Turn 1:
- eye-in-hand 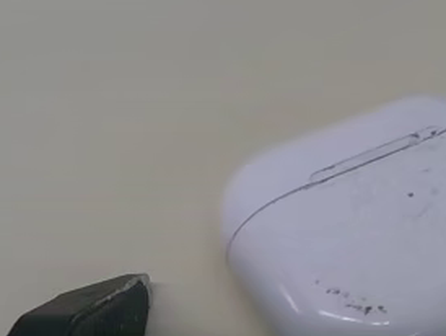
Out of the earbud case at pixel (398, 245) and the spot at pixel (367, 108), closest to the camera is the earbud case at pixel (398, 245).
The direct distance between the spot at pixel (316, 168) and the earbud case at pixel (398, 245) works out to 2 cm.
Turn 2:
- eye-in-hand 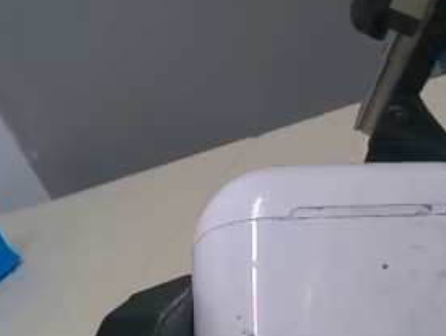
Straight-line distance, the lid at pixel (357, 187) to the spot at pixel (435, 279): 2 cm.
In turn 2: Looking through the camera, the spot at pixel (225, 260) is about 9 cm away.
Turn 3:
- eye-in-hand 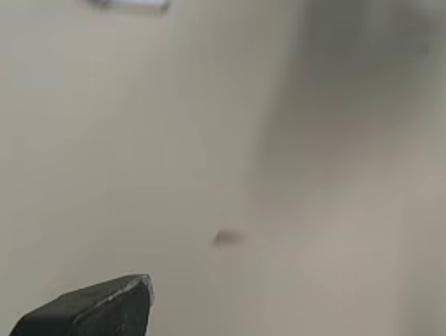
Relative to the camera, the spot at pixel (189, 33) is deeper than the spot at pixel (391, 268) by 5 cm.
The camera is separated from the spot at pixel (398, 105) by 20 cm.
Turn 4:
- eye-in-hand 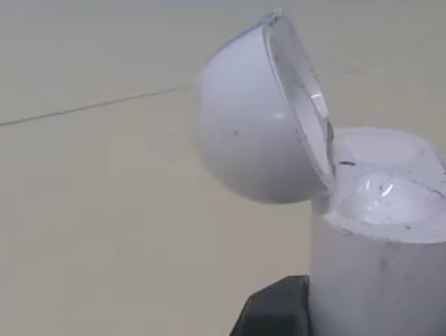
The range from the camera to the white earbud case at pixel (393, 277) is 7 cm.
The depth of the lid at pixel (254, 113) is 7 cm.
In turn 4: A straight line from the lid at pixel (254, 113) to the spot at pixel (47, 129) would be 24 cm long.
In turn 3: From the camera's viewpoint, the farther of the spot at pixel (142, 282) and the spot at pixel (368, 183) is the spot at pixel (368, 183).
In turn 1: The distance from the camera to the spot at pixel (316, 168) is 10 cm.
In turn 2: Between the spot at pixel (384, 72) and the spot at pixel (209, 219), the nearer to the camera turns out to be the spot at pixel (209, 219).
